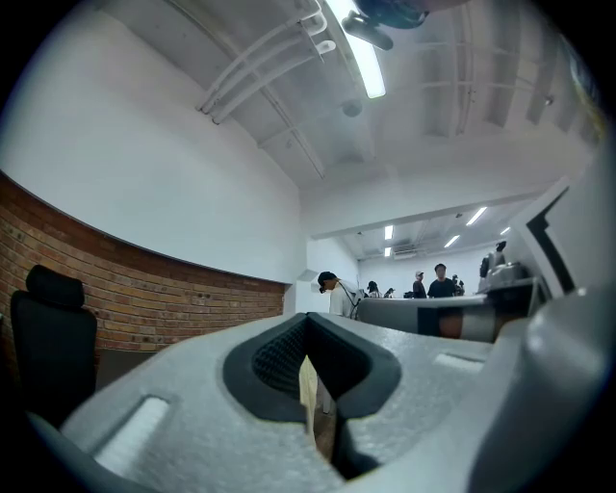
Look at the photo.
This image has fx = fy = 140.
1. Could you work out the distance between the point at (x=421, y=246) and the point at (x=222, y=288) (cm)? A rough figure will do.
Estimated: 690 cm.
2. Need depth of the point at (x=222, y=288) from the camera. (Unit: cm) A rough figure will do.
About 120 cm from the camera.
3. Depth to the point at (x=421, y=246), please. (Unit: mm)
About 5272 mm from the camera.
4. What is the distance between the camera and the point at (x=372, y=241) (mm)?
I'd estimate 4900 mm.
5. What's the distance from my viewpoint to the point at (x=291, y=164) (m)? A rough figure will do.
Somewhere near 2.11 m.
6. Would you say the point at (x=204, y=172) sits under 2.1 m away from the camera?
Yes.
